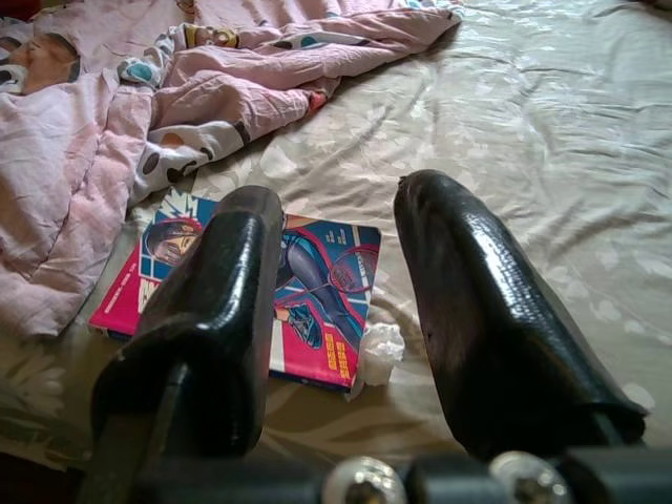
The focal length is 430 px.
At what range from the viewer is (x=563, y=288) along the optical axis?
1.230 feet

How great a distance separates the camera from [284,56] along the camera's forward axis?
545mm

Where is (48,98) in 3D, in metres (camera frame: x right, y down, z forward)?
(-0.273, -0.144, 0.399)

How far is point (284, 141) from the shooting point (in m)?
0.491

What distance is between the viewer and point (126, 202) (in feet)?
1.267

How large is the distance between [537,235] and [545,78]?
34.6cm

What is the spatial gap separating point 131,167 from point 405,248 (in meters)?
0.379

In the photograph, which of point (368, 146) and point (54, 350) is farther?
point (368, 146)

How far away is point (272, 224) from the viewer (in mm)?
81

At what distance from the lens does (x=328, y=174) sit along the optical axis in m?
0.459

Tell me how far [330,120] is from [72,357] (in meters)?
0.375

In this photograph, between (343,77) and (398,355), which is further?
(343,77)

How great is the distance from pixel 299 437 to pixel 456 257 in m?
0.283

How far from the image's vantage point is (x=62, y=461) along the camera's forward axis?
1.540 feet

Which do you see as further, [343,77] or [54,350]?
[343,77]

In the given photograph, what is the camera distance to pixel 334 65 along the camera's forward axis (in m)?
0.547

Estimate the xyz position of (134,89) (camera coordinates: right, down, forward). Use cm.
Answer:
(-21.7, -17.3, 45.6)

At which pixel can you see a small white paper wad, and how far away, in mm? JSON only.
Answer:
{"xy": [381, 347], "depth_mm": 298}
